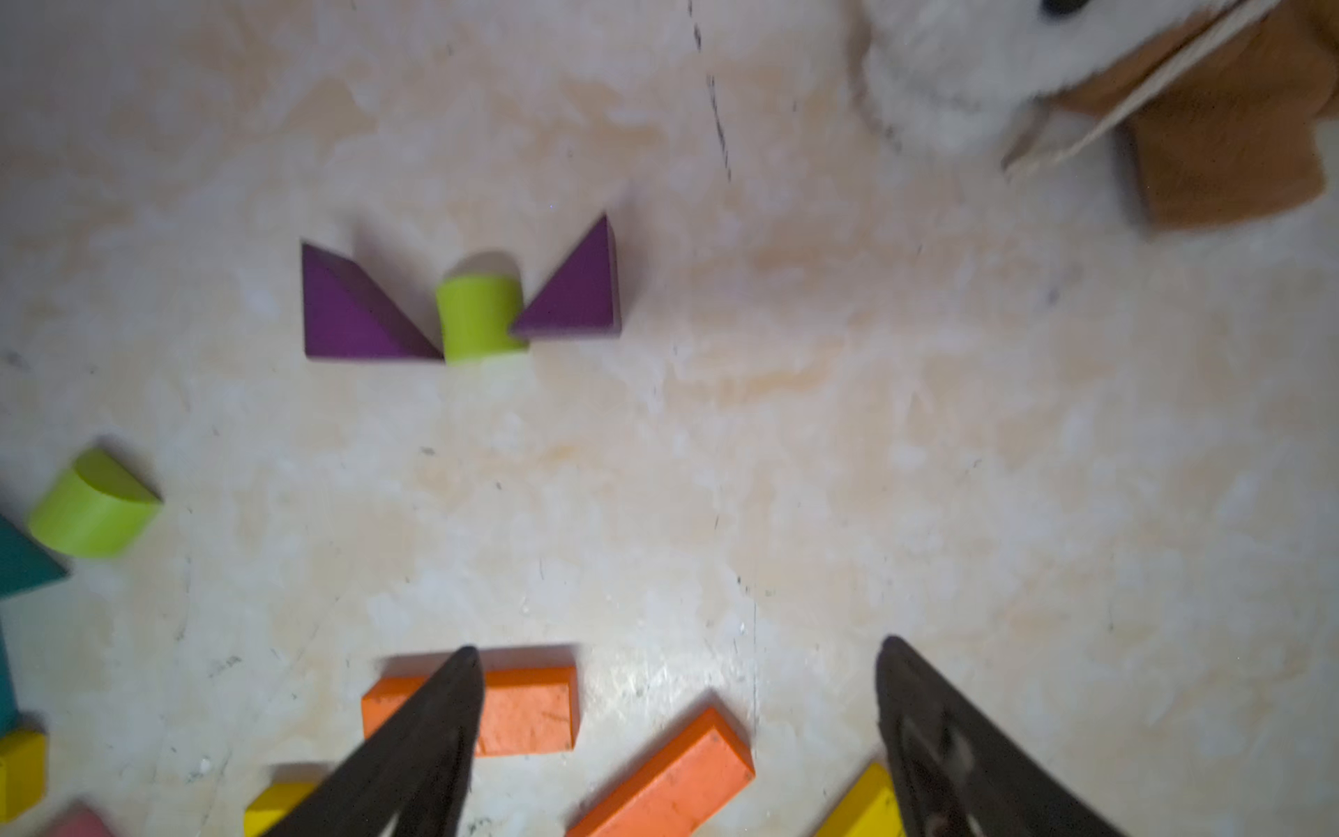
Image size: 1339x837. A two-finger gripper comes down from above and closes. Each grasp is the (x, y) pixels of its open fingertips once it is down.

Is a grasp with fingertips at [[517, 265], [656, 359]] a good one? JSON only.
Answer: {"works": true}

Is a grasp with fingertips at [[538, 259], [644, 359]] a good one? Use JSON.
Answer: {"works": true}

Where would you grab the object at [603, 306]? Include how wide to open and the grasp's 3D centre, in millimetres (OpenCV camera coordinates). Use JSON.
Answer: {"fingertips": [[545, 266], [637, 353]], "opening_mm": 52, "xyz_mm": [-34, -42, 202]}

